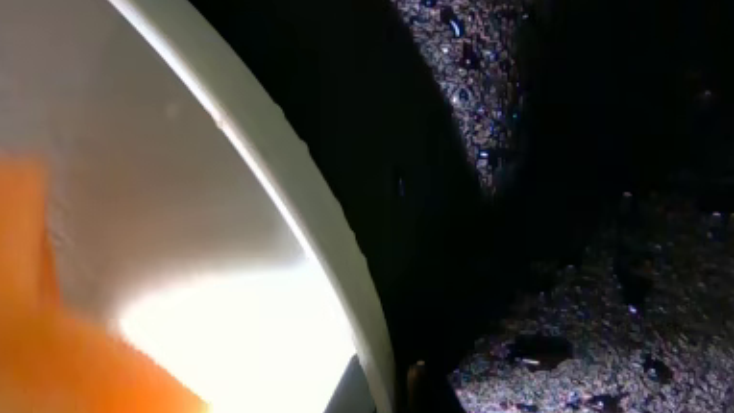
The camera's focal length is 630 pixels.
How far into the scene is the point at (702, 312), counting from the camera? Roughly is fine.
~3in.
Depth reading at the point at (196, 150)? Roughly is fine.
~4in.
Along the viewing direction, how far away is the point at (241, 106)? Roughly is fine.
~3in.
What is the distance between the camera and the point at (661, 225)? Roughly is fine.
~3in.
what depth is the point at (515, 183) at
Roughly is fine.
~3in.
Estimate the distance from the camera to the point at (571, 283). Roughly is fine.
~3in.
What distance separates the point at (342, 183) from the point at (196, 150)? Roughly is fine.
~1in.
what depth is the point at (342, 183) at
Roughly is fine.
~3in.
